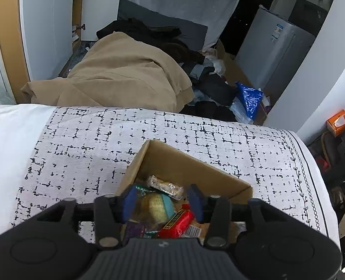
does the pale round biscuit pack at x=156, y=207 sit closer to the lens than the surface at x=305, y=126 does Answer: yes
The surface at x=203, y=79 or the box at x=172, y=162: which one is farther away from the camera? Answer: the surface at x=203, y=79
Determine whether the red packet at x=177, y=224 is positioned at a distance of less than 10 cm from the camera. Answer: no
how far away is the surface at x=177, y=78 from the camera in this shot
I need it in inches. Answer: 30.1 in
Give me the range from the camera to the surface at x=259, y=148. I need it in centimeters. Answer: 40.4 cm
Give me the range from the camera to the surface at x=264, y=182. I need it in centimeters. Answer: 34.8 cm
